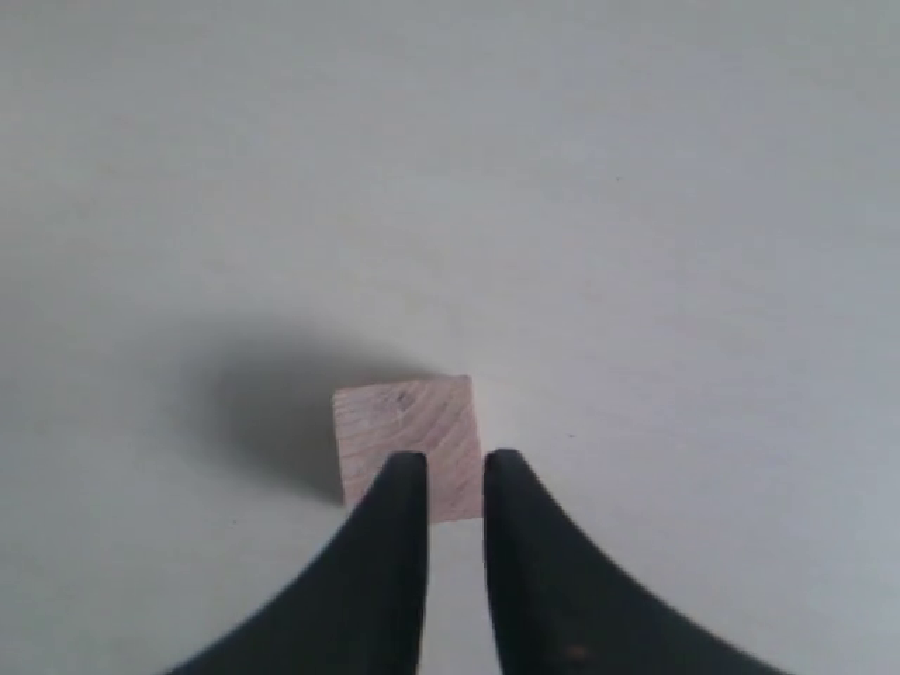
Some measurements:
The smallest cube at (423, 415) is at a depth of nineteen centimetres.
